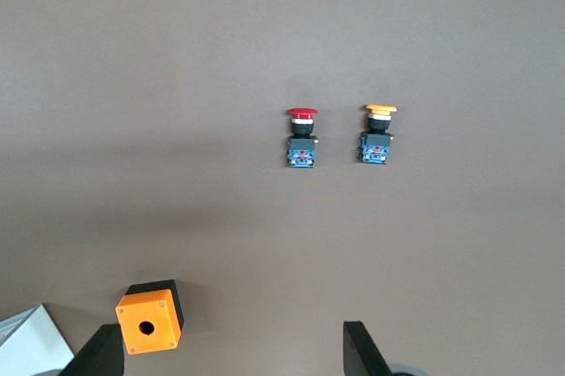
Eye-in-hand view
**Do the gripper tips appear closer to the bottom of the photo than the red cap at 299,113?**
Yes.

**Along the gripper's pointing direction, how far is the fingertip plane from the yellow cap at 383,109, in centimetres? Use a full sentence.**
Along the gripper's pointing direction, the yellow cap at 383,109 lies ahead of the fingertips by 33.4 centimetres.

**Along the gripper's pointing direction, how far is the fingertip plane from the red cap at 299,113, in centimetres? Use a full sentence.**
Along the gripper's pointing direction, the red cap at 299,113 lies ahead of the fingertips by 33.7 centimetres.

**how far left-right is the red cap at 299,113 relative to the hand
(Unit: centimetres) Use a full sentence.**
Measured sideways from the fingers, the position of the red cap at 299,113 is 6.8 centimetres to the right.

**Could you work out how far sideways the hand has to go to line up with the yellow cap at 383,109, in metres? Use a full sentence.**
Taken left-right from the claw, the yellow cap at 383,109 is located 0.177 metres to the right.

